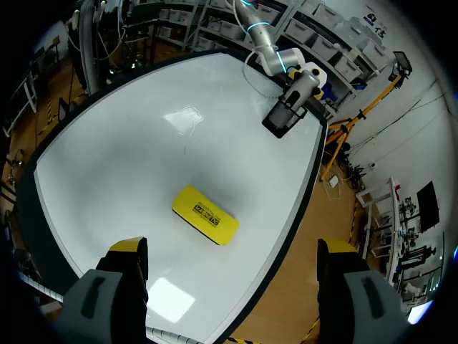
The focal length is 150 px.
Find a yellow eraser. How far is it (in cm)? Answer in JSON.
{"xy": [212, 221], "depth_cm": 22.8}
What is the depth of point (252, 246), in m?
0.259
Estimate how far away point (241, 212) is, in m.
0.279
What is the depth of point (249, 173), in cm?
32.1
